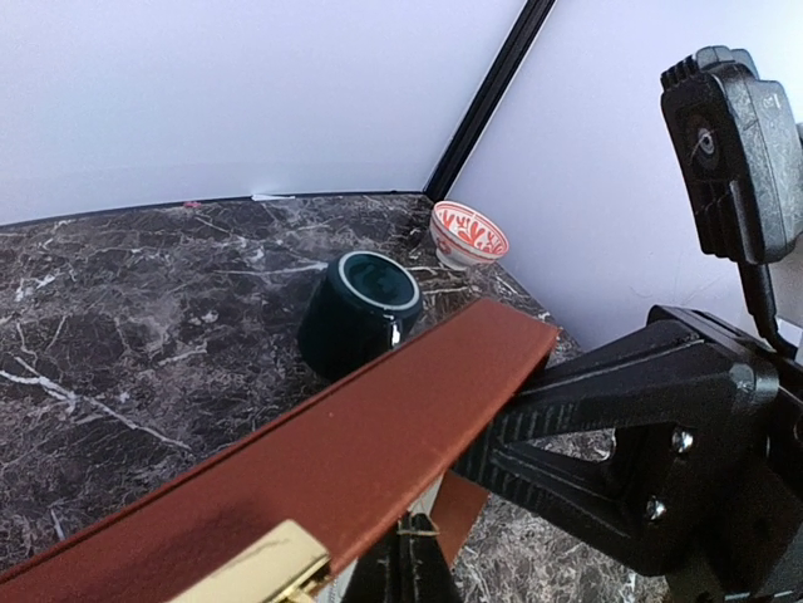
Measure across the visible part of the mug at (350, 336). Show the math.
Actual size ≈ 11.2 cm
Opposite edges: (329, 379), (389, 259)
Size in pixels = √((389 - 329)² + (379 - 259)²) = 134 px
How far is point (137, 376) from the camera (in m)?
0.279
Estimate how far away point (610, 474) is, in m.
0.113
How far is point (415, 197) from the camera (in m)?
0.706
